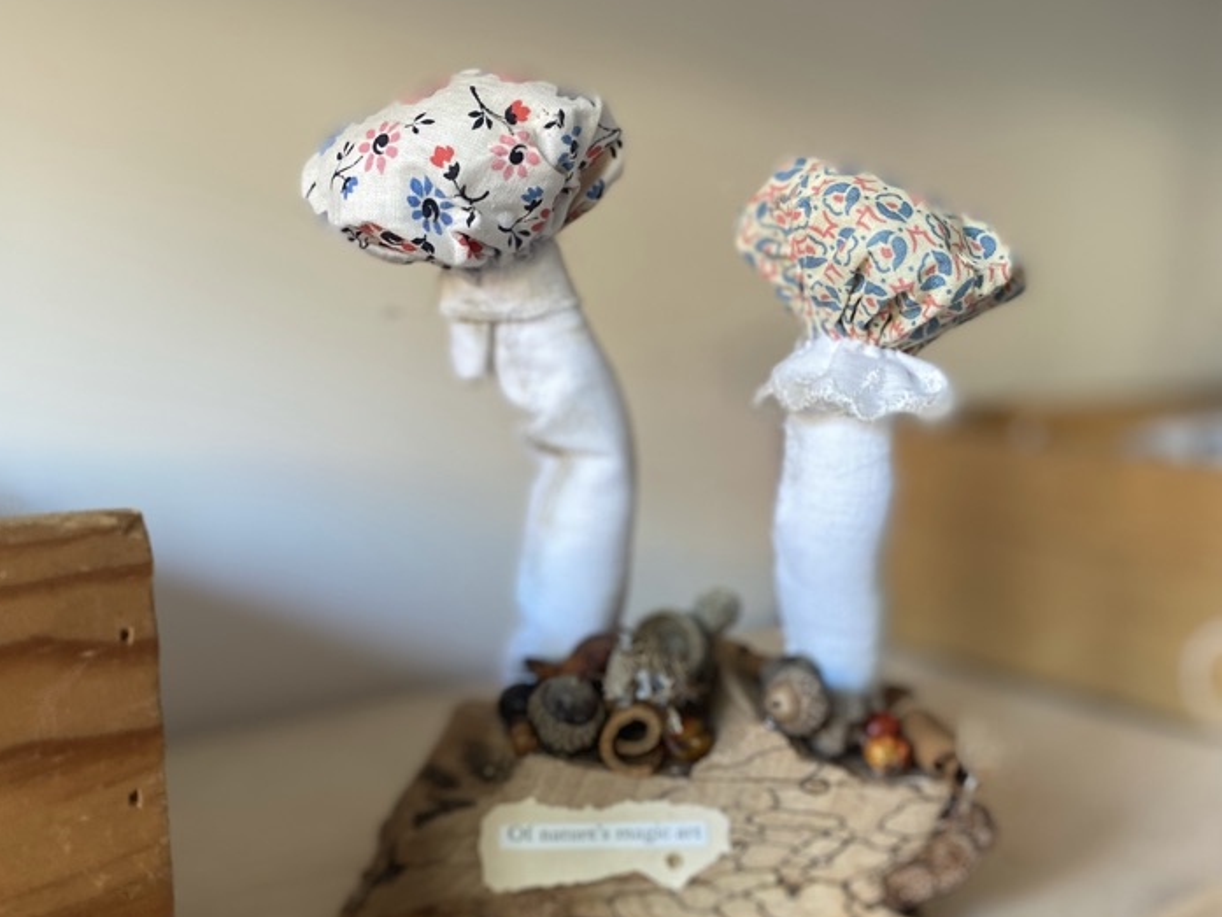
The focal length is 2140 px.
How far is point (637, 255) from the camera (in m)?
0.624
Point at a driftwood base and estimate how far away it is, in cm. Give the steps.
Location: (749, 888)
Endpoints: (377, 856), (991, 833)
Apparent size = √((991 - 377)² + (856 - 833)²) = 614 px
True size ≈ 14.1 cm
Distance from the camera = focal length · true size / apparent size = 2140 · 14.1 / 614 = 49.1 cm
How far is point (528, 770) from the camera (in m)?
0.484
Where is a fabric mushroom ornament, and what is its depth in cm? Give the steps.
Location: (512, 307)
Endpoints: (442, 86), (603, 632)
Apparent size = √((603 - 442)² + (632 - 86)²) = 569 px
True size ≈ 12.2 cm
Distance from the camera = focal length · true size / apparent size = 2140 · 12.2 / 569 = 45.9 cm
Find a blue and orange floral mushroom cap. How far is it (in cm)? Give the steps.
Location: (467, 170)
Endpoints: (305, 199), (621, 144)
Apparent size = √((621 - 305)² + (199 - 144)²) = 321 px
True size ≈ 6.5 cm
Distance from the camera = focal length · true size / apparent size = 2140 · 6.5 / 321 = 43.3 cm
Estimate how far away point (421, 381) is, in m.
0.639
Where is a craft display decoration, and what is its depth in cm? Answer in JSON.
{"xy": [670, 689], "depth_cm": 48.8}
